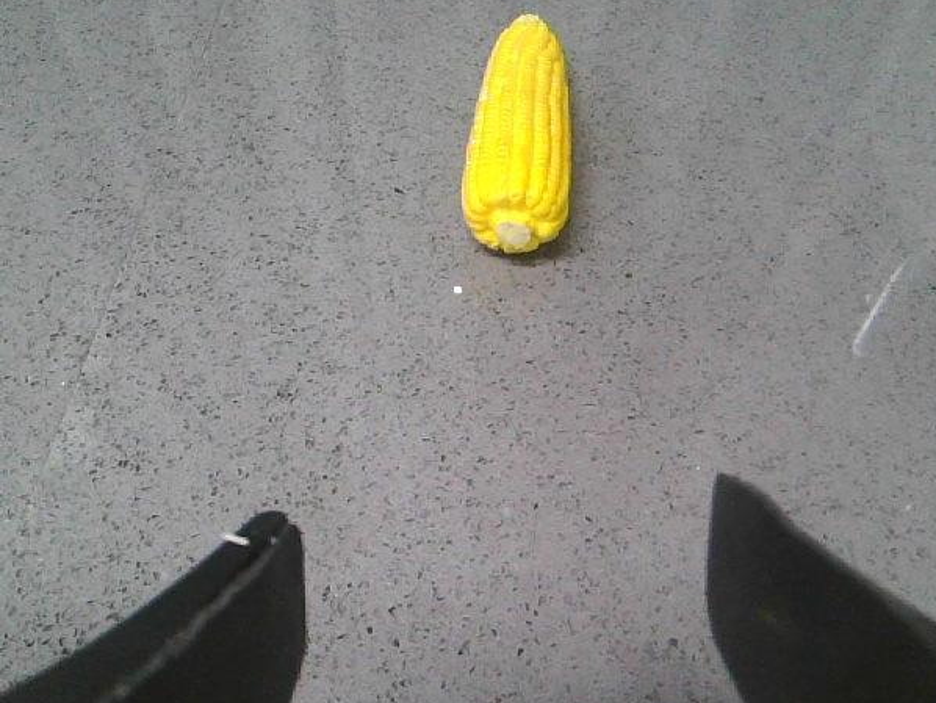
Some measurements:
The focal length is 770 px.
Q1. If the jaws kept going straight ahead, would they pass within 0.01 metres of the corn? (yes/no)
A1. No.

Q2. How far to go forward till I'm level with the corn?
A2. Around 0.251 metres.

